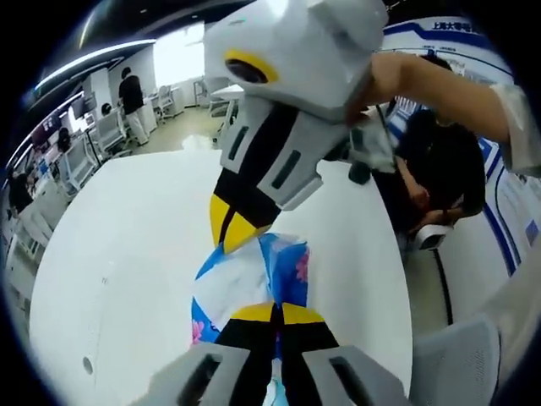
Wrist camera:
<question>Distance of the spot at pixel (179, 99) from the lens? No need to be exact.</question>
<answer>That's 2901 mm.</answer>
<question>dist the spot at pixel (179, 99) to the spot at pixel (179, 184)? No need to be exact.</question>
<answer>~4169 mm</answer>
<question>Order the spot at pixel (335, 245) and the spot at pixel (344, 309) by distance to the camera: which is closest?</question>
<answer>The spot at pixel (344, 309) is closer.</answer>
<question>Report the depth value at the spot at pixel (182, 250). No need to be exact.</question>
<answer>Approximately 290 mm.</answer>
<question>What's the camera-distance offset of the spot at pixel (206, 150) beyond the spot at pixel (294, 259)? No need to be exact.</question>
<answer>My estimate is 388 mm.</answer>
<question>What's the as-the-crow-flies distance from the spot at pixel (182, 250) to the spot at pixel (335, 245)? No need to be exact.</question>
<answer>Approximately 283 mm.</answer>
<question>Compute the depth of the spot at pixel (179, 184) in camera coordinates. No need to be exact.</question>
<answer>Roughly 410 mm from the viewpoint.</answer>
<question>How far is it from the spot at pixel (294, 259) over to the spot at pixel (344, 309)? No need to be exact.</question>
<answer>About 174 mm, straight-line.</answer>
